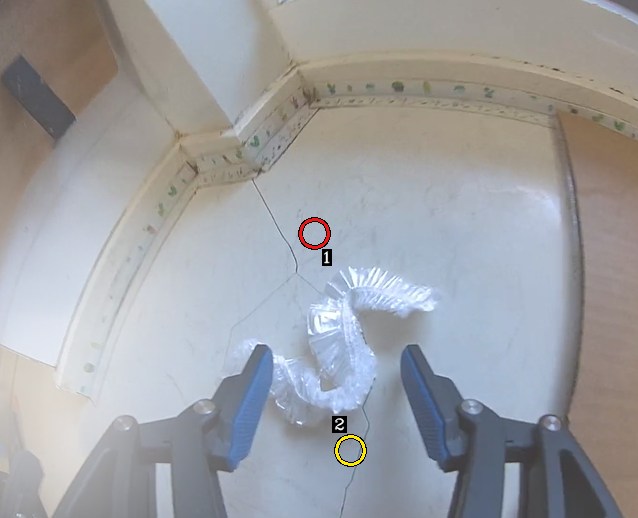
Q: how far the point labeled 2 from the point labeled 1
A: Around 12.7 cm.
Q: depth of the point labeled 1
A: Around 18.2 cm.
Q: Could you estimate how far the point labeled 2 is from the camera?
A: Around 11.3 cm.
